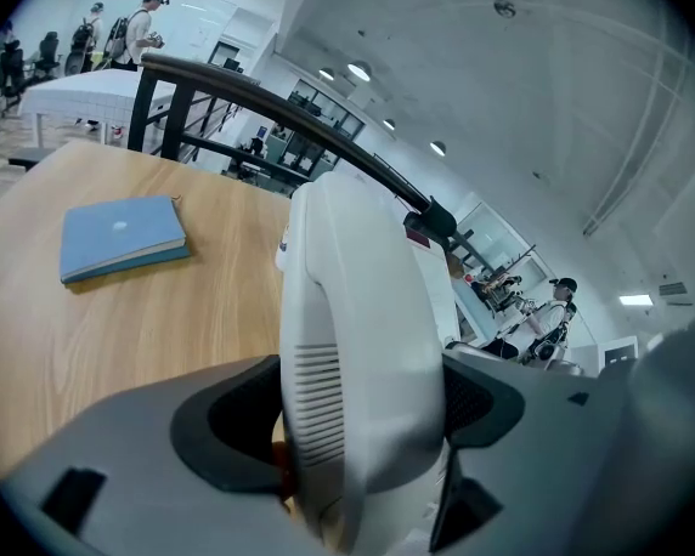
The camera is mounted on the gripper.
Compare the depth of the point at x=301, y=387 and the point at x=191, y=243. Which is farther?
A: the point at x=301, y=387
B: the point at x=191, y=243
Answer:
B: the point at x=191, y=243
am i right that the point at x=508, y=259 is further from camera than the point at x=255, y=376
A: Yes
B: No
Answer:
A: Yes
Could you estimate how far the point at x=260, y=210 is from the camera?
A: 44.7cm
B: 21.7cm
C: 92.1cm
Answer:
A: 44.7cm
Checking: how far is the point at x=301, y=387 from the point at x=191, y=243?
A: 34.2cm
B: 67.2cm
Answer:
A: 34.2cm
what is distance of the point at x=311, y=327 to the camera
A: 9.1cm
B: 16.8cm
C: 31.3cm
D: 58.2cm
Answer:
A: 9.1cm
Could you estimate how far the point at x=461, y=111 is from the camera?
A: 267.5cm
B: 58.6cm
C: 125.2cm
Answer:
A: 267.5cm
